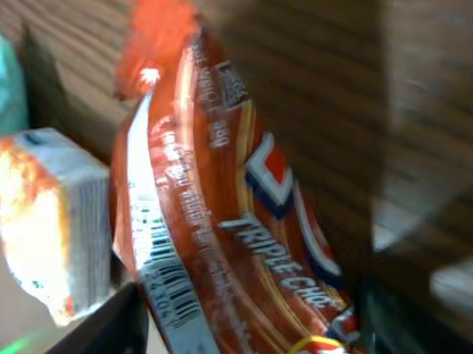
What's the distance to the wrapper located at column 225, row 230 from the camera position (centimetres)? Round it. roughly 8 cm
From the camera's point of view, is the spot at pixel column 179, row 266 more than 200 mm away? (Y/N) N
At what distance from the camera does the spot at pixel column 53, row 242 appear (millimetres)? roughly 144 mm
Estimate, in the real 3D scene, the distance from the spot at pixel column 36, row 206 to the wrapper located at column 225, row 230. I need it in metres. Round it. roughly 0.10 m
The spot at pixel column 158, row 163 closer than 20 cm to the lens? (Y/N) Y
